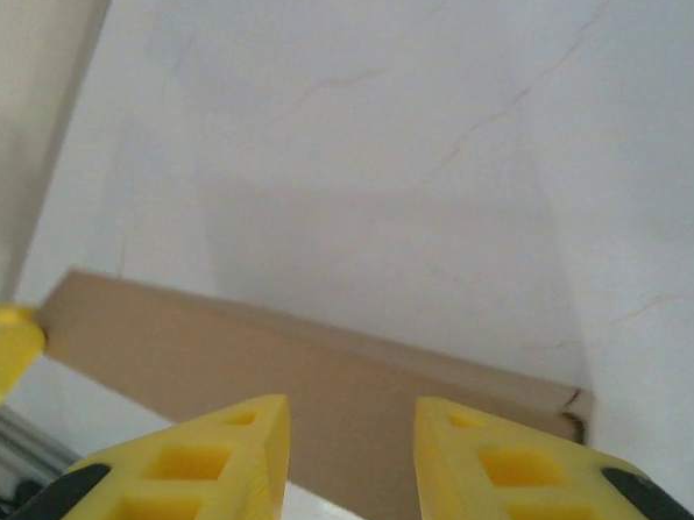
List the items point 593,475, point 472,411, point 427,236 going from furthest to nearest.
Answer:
1. point 427,236
2. point 472,411
3. point 593,475

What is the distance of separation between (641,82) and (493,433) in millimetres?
310

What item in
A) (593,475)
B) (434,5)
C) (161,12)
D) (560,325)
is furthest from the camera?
(161,12)

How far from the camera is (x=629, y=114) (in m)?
0.292

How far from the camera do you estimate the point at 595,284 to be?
0.924 feet

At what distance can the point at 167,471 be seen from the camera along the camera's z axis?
70mm

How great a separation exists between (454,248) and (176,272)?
0.925 feet

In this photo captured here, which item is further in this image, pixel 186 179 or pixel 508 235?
pixel 186 179

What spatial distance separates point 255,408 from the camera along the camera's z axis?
0.273 ft

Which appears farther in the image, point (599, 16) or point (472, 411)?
point (599, 16)

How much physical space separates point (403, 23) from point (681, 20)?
20.1 centimetres

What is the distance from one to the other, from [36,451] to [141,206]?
11.88 inches

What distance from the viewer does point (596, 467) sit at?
0.064m

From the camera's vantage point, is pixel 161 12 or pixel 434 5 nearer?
pixel 434 5

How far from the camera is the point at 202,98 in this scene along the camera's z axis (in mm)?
498

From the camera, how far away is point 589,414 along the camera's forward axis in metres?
0.268

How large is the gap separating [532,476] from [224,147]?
17.70 inches

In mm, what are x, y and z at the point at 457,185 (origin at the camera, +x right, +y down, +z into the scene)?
(81, -55, 338)

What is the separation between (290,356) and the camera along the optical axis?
187 millimetres

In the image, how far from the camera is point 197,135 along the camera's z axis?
1.606 feet

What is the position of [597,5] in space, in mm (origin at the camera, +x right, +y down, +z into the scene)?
(176, -179, 316)

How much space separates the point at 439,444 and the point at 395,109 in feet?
1.123

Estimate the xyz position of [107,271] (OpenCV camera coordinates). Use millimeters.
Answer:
(-271, 13, 514)
